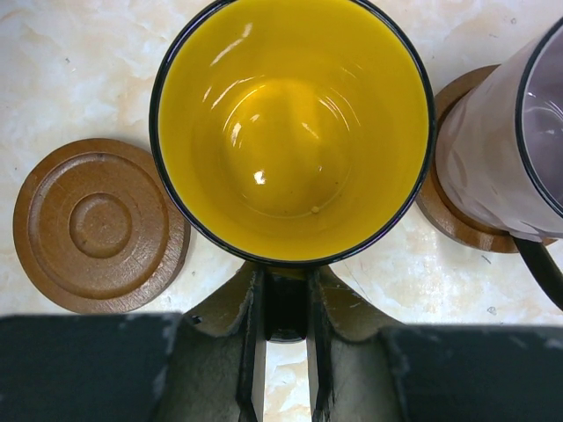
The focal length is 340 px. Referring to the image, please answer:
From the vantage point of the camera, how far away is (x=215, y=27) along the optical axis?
0.107m

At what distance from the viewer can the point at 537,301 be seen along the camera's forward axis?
0.205 metres

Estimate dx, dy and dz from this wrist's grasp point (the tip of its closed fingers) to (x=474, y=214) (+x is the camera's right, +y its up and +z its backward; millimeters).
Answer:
(98, 18, -29)

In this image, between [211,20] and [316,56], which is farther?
[316,56]

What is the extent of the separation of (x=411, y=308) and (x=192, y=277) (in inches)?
5.40

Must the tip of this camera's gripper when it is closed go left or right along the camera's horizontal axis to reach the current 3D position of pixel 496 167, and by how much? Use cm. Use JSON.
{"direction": "right", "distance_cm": 8.1}

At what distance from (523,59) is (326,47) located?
0.069 m

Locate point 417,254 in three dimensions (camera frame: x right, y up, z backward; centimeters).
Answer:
(8.0, -2.6, -20.9)

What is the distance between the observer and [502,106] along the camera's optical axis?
0.406 feet

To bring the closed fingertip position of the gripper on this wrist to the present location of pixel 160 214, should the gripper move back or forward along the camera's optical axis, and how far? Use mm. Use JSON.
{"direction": "forward", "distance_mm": 59}

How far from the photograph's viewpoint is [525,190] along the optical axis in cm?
12.1

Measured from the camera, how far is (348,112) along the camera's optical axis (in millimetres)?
136

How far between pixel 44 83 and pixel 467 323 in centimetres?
27.4

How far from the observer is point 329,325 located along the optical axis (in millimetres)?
68

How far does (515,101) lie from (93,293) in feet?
0.771

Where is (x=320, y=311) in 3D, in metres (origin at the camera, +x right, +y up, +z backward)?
(0.008, -0.024, -0.082)

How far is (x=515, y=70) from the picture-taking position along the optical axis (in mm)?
122

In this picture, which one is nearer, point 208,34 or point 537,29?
point 208,34

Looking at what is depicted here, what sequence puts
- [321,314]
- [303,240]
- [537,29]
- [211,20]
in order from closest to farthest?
[321,314] < [211,20] < [303,240] < [537,29]

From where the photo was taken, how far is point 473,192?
0.526ft

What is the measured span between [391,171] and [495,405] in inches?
3.74

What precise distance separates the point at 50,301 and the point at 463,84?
0.946 feet

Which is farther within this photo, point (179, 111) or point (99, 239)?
point (99, 239)

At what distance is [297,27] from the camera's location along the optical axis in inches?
4.53

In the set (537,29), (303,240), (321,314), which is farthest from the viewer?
(537,29)

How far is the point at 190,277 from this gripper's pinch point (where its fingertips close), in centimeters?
9.4

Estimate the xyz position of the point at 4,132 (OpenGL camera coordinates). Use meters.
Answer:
(-0.185, 0.052, -0.223)
